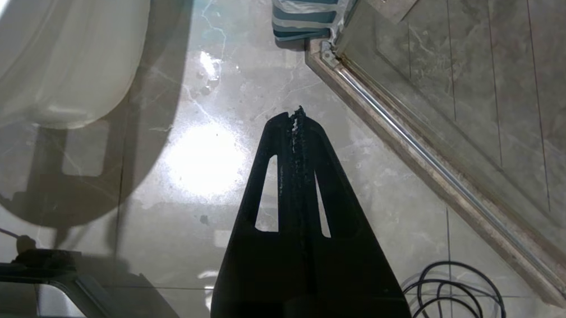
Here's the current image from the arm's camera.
* **the spot at pixel <178, 43> distance from lens:** 66.8 cm.
* **farther of the spot at pixel <36, 38> and the spot at pixel <302, 94>:** The spot at pixel <302, 94>.
* **the spot at pixel <163, 183> observed depth:** 62.4 cm.
* **farther from lens, the spot at pixel <184, 228> or the spot at pixel <97, 70>:** The spot at pixel <184, 228>.
* **the spot at pixel <164, 56> depth estimate:** 66.2 cm.
